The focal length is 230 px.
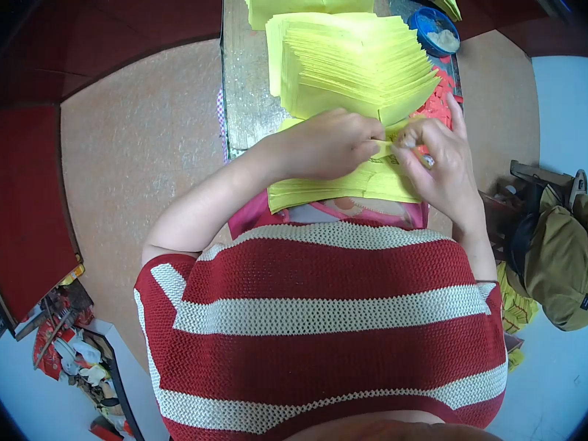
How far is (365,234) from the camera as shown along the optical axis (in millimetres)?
213

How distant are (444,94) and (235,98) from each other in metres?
0.408

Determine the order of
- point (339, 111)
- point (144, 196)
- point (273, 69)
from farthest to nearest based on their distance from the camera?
point (144, 196)
point (273, 69)
point (339, 111)

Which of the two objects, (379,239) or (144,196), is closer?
(379,239)

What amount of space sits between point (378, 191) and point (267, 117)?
0.675 feet

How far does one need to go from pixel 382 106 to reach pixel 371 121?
3.8 centimetres

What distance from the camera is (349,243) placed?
0.679 ft

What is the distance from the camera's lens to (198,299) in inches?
7.59

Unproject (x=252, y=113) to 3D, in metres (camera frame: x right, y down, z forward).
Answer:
(-0.066, -0.171, 0.326)

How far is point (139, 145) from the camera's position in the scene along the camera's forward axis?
0.771 metres

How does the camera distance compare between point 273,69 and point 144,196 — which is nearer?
point 273,69

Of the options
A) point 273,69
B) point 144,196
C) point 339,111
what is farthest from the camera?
point 144,196

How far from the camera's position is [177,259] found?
237 millimetres

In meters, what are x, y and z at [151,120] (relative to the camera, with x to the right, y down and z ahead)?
(-0.607, -0.427, 0.744)

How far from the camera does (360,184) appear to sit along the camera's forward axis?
254 mm

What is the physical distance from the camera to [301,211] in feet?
0.881

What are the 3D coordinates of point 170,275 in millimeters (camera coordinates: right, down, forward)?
(-138, 60, 218)

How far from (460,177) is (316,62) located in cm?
19.2

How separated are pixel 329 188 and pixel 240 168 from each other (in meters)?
0.106

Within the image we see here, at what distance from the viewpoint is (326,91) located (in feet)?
0.694

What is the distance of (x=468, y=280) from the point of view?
0.551ft

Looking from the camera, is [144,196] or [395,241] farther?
[144,196]

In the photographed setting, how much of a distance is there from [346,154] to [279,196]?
9.3 centimetres
